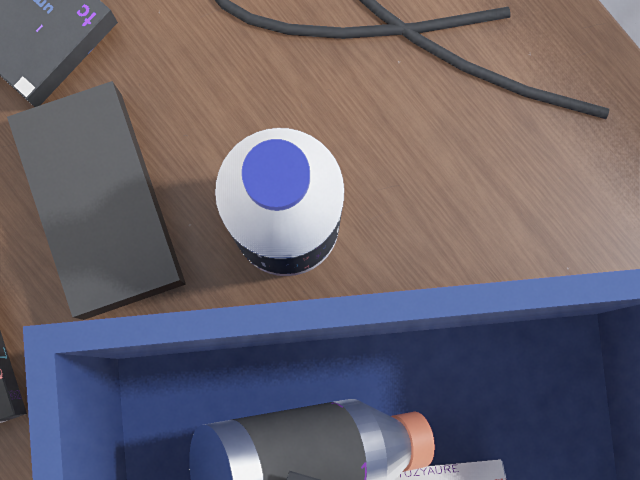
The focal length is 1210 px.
whether the bottle at <281, 200> is farther from the viewer than the block at <96, 201>
Yes or no? No
What's the distance to the spot at <509, 128> from the camera position? 0.707 m
What's the range from the camera to the spot at <621, 89>? 0.710 m
